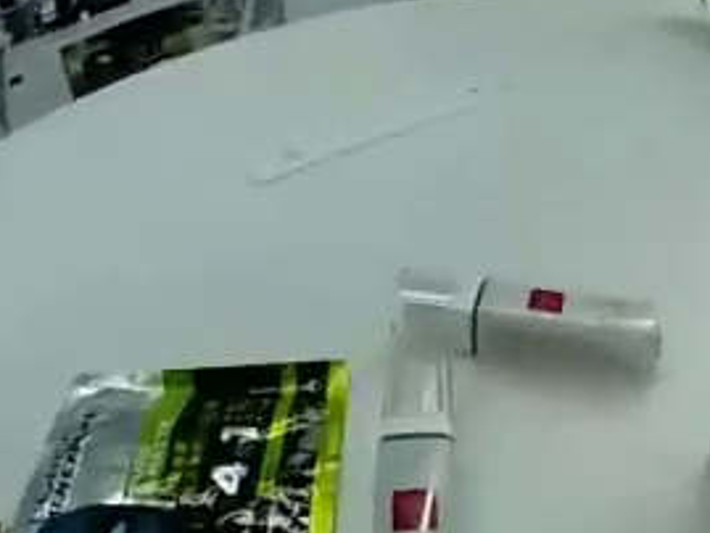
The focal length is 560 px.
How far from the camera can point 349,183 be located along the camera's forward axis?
41.1 cm

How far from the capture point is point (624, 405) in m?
0.217

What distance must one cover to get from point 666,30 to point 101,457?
98.9cm

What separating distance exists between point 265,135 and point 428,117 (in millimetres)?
151

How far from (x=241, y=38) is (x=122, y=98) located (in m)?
0.274

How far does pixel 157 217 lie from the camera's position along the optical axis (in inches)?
16.59

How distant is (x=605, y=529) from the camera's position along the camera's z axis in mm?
173

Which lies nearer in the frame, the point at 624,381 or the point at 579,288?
the point at 624,381

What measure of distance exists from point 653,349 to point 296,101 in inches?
18.36

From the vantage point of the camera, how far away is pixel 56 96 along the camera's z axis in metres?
1.940

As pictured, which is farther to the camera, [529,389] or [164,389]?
[164,389]

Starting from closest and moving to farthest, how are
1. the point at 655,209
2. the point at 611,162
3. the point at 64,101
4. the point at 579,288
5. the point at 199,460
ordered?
the point at 199,460 < the point at 579,288 < the point at 655,209 < the point at 611,162 < the point at 64,101

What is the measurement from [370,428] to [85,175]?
1.500 ft

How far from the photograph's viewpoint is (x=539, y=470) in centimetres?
19.9

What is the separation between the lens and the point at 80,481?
226 millimetres

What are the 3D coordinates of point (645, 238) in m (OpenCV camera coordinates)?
(0.176, -0.022, 0.312)

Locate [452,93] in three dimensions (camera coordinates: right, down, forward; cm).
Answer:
(9.2, -17.8, 54.7)

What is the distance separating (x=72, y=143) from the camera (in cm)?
64.7

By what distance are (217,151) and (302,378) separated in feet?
1.035

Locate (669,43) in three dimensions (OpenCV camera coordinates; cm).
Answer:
(45.8, -37.2, 72.4)

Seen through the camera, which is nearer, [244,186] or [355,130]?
[244,186]

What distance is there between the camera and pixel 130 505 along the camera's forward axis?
21.2cm

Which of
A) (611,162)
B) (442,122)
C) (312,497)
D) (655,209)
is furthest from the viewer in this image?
(442,122)
